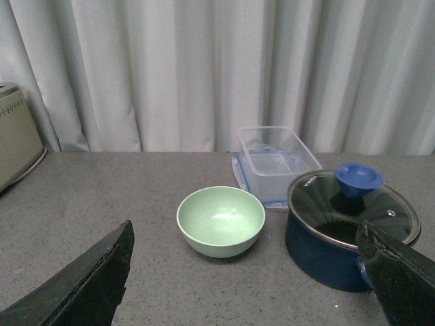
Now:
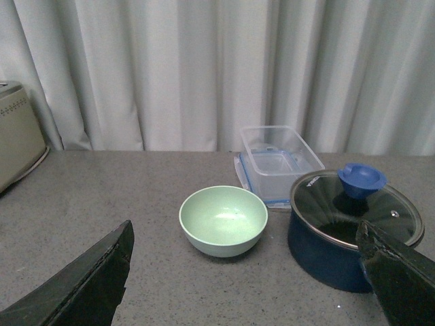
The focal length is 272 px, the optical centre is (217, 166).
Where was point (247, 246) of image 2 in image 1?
[245, 247]
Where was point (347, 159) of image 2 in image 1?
[345, 159]
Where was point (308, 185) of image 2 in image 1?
[305, 185]
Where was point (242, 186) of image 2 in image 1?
[240, 186]
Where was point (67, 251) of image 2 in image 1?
[65, 253]
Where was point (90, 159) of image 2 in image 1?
[87, 161]
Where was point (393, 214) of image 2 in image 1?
[389, 214]
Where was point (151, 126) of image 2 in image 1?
[149, 127]
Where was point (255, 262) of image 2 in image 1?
[253, 262]
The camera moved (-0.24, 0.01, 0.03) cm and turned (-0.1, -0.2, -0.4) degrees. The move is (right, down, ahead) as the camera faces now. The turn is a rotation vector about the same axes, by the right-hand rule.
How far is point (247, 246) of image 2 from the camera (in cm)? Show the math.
Match in image 1: (245, 247)
Lens distortion: small
Without the rotation = (245, 247) rotated by (0.1, 0.2, 0.4) degrees = (245, 247)
Disparity in x = 245 − 247 = -2 px, too small to triangulate
Estimated depth ≈ 37.6 cm
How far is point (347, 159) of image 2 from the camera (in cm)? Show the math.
Match in image 1: (345, 159)
Lens distortion: small
Without the rotation = (345, 159) rotated by (0.1, 0.2, 0.4) degrees = (346, 159)
Disparity in x = 346 − 347 = -1 px, too small to triangulate
Estimated depth ≈ 66.7 cm
